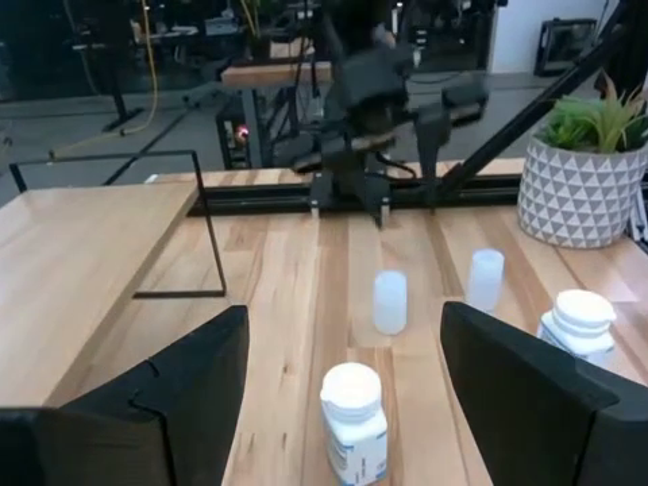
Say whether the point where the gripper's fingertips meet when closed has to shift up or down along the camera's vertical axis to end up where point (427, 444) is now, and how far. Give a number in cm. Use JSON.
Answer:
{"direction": "down", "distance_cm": 13.9}

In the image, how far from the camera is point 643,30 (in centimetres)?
54.4

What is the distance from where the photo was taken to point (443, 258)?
0.57 m

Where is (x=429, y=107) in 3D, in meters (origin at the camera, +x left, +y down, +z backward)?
(-0.091, -0.117, -0.382)

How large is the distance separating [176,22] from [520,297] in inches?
172.00

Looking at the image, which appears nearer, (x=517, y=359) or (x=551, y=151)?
(x=517, y=359)

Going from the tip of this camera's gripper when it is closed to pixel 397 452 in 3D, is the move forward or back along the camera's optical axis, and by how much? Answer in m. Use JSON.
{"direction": "forward", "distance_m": 0.230}

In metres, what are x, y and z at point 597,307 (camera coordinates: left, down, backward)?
(-0.214, 0.050, -0.350)

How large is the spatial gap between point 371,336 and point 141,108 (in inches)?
182.50

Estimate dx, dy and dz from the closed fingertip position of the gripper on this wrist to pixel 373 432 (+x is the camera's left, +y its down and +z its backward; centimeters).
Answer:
(-2.7, 10.6, -18.1)

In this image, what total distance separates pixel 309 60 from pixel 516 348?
2006 mm

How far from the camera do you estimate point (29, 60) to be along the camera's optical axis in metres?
4.10

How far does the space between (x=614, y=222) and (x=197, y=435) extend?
61.4 centimetres

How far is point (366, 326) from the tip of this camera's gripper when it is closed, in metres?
0.36

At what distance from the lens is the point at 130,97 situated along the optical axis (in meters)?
4.38

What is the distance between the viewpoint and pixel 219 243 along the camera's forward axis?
0.63 meters

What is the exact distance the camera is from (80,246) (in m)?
0.35

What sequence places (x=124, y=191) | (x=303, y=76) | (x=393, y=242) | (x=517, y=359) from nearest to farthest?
(x=517, y=359) < (x=124, y=191) < (x=393, y=242) < (x=303, y=76)

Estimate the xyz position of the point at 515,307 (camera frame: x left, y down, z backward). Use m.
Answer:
(-0.206, 0.070, -0.481)

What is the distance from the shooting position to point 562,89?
1.927ft

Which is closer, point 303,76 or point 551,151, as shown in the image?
point 551,151

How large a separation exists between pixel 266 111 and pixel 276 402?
2.38 meters

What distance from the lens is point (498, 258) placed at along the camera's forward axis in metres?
0.46

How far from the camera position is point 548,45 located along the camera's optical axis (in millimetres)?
4610

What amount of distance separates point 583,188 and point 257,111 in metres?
1.83

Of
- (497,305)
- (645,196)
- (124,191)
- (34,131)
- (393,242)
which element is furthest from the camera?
(34,131)
